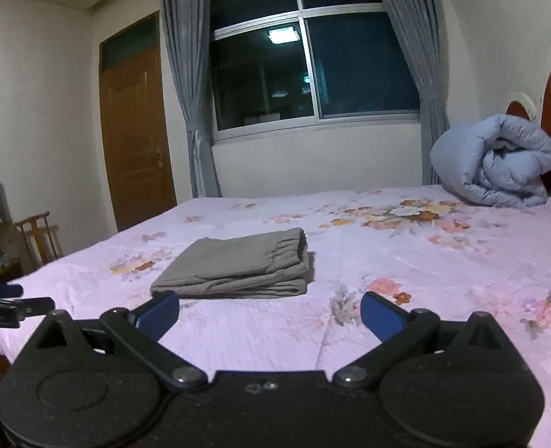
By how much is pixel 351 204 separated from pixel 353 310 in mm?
730

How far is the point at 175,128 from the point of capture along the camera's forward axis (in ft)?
6.84

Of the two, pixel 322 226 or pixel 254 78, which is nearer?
pixel 322 226

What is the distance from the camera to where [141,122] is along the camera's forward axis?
2150 mm

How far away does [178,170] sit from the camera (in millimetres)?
2174

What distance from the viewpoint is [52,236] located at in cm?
183.8

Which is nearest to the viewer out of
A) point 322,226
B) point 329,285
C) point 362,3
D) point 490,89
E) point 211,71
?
point 329,285

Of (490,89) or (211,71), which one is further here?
(211,71)

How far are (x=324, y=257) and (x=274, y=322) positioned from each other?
246 mm

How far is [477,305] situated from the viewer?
32.8 centimetres

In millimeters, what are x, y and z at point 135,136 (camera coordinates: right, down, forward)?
(-1247, -788, 2195)

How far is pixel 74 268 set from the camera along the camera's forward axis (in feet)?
2.30

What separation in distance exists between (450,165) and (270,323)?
0.94 m

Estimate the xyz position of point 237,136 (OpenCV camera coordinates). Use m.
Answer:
(-0.290, -0.670, 2.063)

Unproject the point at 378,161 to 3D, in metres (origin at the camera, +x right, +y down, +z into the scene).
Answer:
(0.704, -0.428, 1.797)

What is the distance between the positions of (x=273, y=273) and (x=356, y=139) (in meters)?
1.58

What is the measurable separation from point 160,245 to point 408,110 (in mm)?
1771

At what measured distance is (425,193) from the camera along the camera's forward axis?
3.738ft

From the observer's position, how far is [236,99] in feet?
6.59

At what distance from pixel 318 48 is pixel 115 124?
75.25 inches

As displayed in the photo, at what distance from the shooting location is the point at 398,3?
134.5 cm

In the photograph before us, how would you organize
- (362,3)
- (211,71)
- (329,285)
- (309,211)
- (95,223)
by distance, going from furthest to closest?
(95,223) > (211,71) > (362,3) > (309,211) > (329,285)

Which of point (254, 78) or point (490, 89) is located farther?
point (254, 78)
